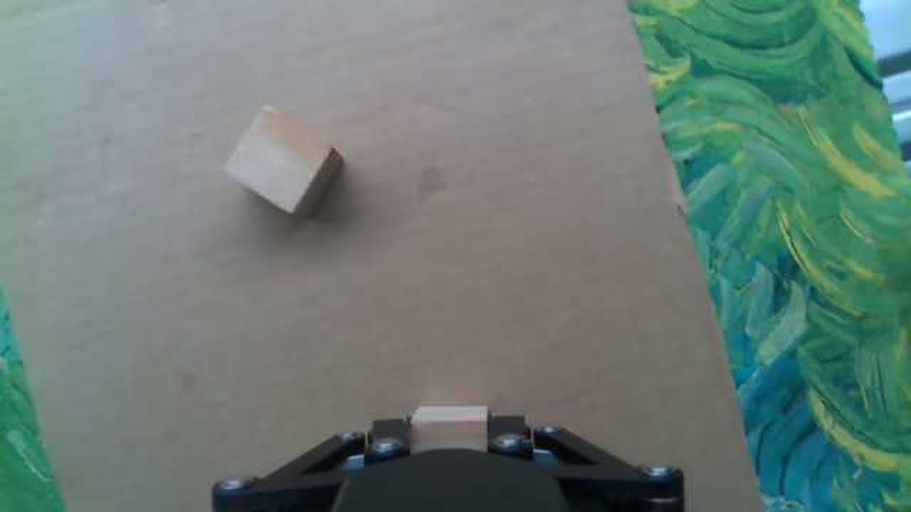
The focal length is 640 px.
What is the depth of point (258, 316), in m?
0.272
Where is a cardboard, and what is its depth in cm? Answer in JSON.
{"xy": [235, 327], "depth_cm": 27.2}
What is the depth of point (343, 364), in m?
0.274
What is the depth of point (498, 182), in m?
0.278
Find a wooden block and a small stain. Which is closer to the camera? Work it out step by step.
Wooden block: pixel (286, 164), depth ~ 24.2 cm
Small stain: pixel (432, 175), depth ~ 27.6 cm
Depths: 24.2 < 27.6
Answer: wooden block
